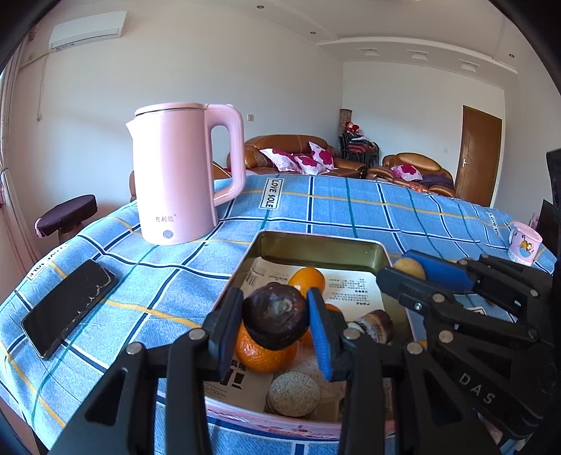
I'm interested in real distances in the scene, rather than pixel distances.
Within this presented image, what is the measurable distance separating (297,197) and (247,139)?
251.1 cm

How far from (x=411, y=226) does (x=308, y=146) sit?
2.96 meters

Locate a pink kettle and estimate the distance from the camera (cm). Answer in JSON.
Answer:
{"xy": [186, 175], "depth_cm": 28.5}

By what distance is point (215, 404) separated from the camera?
84mm

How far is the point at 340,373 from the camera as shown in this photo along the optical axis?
6.3 centimetres

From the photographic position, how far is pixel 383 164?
3.36 meters

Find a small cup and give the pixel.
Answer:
(525,243)

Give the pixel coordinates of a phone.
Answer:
(68,308)

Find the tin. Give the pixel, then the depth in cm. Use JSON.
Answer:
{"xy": [317, 245], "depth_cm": 25.1}

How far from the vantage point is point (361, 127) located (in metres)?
3.73

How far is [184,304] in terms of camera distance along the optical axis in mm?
196

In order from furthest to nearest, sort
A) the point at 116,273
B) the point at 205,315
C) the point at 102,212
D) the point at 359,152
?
the point at 359,152 > the point at 102,212 > the point at 116,273 > the point at 205,315

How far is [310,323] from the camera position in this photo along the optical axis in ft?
0.34

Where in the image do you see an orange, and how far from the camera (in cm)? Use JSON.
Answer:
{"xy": [261, 357], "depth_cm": 12.8}

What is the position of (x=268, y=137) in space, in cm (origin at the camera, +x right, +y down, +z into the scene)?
(-7.9, -132.8, 257.2)

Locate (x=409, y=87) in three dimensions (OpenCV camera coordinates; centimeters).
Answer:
(258.8, -291.1, 269.8)

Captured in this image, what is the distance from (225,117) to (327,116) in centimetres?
407.5

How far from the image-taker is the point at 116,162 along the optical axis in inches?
60.65

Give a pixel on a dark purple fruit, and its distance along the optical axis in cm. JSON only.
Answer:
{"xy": [275, 317], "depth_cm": 10.5}

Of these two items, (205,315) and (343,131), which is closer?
(205,315)

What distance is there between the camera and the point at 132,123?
23.5cm

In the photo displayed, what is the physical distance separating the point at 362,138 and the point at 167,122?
4.01 meters

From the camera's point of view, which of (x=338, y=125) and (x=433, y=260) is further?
(x=338, y=125)
